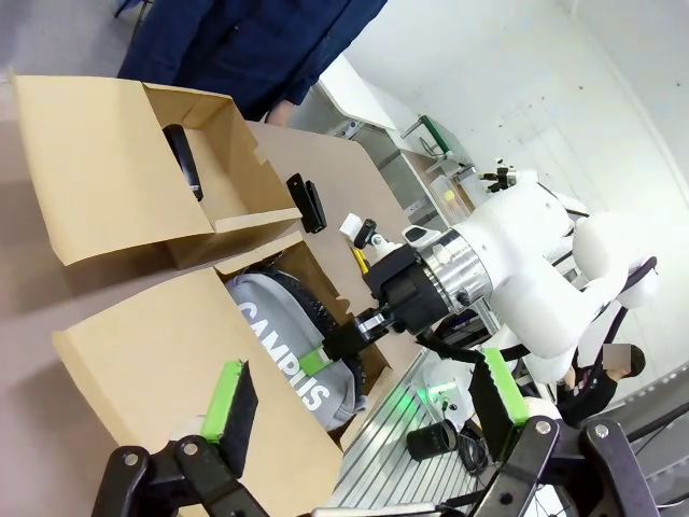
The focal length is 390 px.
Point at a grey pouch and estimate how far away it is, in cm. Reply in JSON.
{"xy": [276, 317], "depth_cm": 44.5}
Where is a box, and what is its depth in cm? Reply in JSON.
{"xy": [113, 193], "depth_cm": 32.1}
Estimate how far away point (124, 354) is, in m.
0.242
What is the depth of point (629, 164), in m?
2.691
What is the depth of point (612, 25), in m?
2.351
